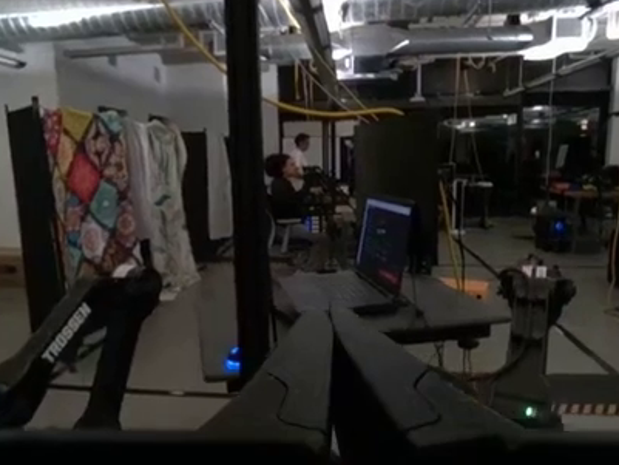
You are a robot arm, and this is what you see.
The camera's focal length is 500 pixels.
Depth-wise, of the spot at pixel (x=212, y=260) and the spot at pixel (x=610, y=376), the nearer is the spot at pixel (x=610, y=376).
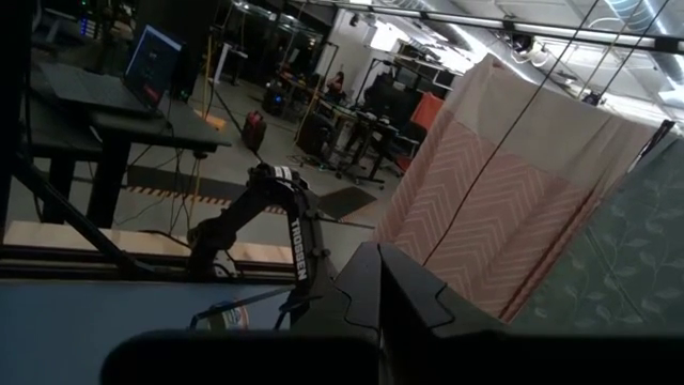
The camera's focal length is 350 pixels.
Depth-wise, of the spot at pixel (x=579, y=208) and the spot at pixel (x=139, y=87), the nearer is the spot at pixel (x=139, y=87).
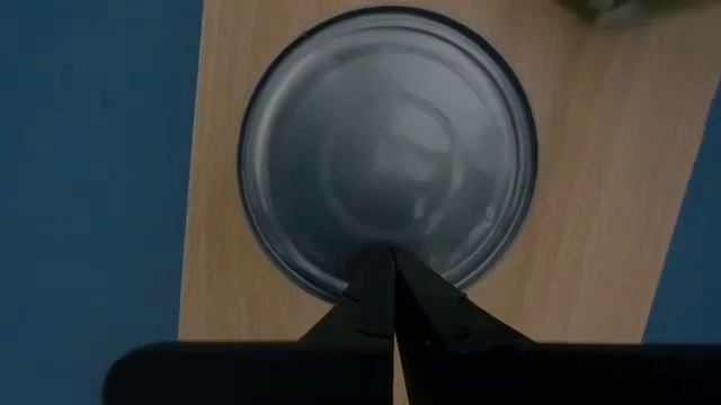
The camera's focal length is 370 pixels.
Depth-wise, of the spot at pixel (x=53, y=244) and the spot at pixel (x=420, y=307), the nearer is the spot at pixel (x=420, y=307).
